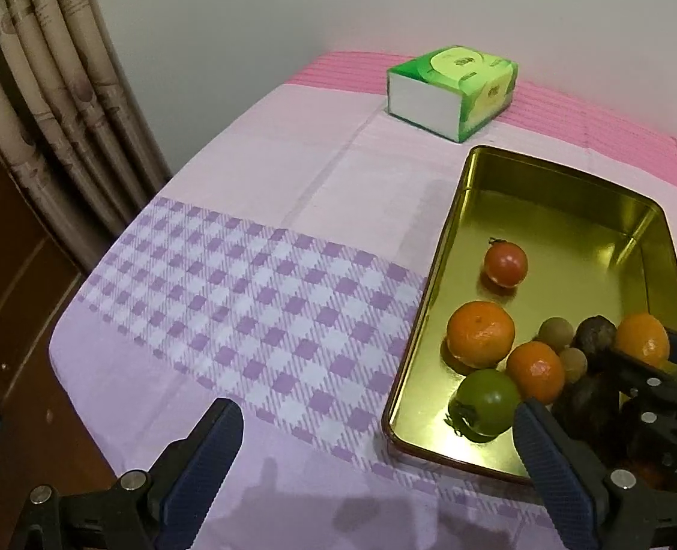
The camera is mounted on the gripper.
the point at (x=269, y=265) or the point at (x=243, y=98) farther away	the point at (x=243, y=98)
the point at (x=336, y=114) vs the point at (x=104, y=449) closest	the point at (x=104, y=449)
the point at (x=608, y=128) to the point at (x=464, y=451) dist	0.442 meters
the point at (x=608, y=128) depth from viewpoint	0.358 meters
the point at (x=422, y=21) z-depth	0.443 meters
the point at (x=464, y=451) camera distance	0.181 meters
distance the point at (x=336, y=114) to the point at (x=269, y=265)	0.225 meters
